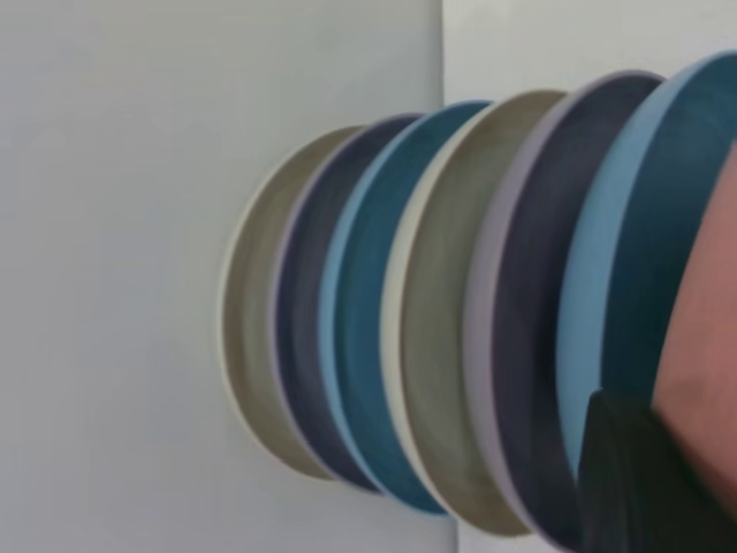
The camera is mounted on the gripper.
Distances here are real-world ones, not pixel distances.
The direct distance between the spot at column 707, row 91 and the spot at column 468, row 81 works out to 24.2 cm.
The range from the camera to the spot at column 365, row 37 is 42.4 cm.
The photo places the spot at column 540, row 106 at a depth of 29.6 cm.
